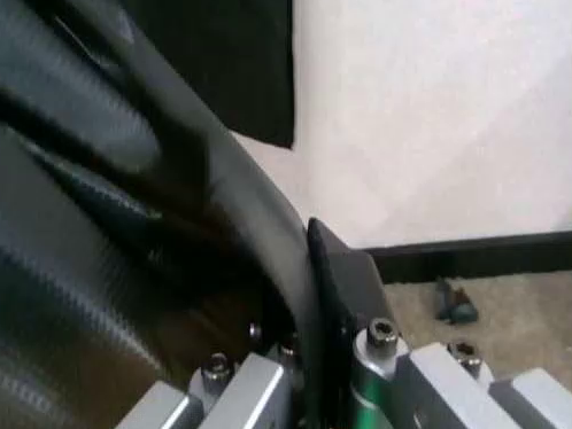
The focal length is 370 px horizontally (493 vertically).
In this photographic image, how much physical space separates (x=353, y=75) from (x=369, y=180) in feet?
0.31

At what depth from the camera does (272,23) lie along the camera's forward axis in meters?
0.28

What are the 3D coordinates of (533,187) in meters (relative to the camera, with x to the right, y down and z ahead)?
(0.271, -0.021, 0.420)

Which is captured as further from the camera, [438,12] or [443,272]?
[443,272]

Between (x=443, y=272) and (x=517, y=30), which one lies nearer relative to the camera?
(x=517, y=30)

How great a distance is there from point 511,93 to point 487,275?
7.43 inches

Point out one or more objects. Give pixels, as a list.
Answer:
- garbage bag (79, 262)

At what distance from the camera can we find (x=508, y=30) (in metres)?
0.33

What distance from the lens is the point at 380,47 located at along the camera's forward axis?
33.8 cm

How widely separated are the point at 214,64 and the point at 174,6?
4.3cm

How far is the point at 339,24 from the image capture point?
0.33m

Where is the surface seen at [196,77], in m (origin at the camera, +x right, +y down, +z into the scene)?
(-0.076, -0.086, 0.315)

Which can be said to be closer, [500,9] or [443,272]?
[500,9]

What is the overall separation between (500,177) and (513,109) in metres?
0.06

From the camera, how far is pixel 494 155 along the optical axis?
0.40 metres

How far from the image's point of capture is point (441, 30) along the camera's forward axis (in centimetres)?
33.1

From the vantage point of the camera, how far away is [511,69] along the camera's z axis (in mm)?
350

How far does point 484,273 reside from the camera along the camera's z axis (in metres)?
0.47
